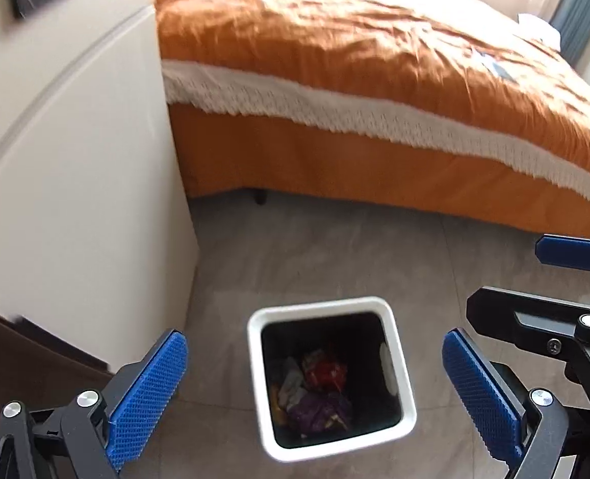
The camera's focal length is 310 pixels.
The white cabinet near column 57, row 172 and the orange cover near column 363, row 45 are 50.6 cm apart.
Of the white cabinet near column 57, row 172 and the point at column 245, row 179, nearest the camera position is the white cabinet near column 57, row 172.
The photo places the white square bin near column 317, row 307 at a depth of 42.6 cm.
Along the camera's viewing axis, the orange cover near column 363, row 45 is 46.9 cm out.
The z-distance from the camera to the point at column 378, row 387 is 44.7 cm.
The estimated depth of the point at column 225, row 131 from the camera is 57.1 cm.
The photo places the point at column 300, row 271 at a depth of 78.4 cm.
